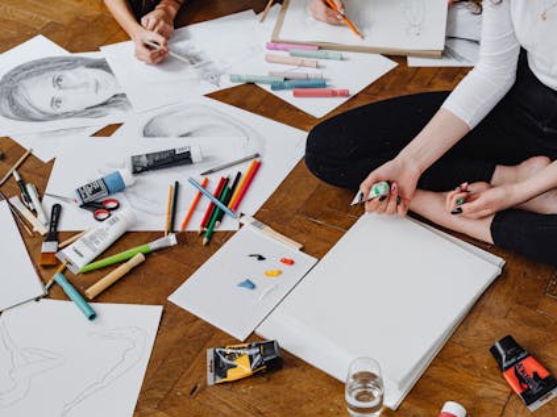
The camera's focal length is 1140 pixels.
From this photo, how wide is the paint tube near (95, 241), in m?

About 0.04 m, judging by the image.

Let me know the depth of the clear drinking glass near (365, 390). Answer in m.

The camera is 1.60 m from the clear drinking glass near (365, 390).

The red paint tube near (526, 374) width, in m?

I'd put it at 0.05 m.

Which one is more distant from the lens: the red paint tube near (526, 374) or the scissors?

The scissors is further away.

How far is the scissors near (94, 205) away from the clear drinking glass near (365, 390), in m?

~0.59 m

